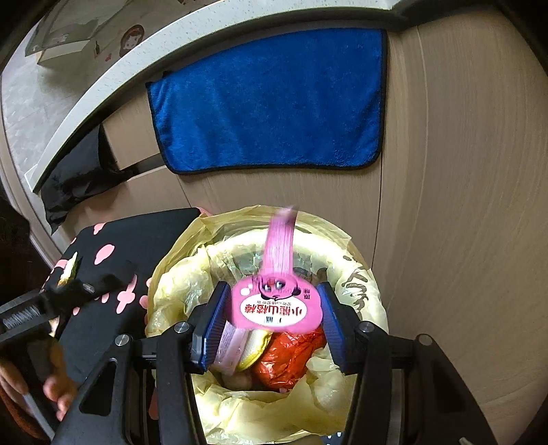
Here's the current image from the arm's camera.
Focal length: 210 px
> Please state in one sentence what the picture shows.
The picture shows a gripper holding a pink object over a lined waste bin, with a blue cloth hanging behind it.
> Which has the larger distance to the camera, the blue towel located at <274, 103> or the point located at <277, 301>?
The blue towel.
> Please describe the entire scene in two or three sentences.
A black gripper holds a bright pink object with a rounded, printed end above a bin lined with a pale yellow plastic bag, which contains assorted discarded items, including something crumpled and red. A blue cloth with dark edging hangs on a beige panel behind the bin. To the left are a black cloth with pink spots and part of a hand near some dark equipment.
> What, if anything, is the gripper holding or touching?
A pink object with printed text
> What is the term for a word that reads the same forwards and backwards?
Such a word is called a palindrome.
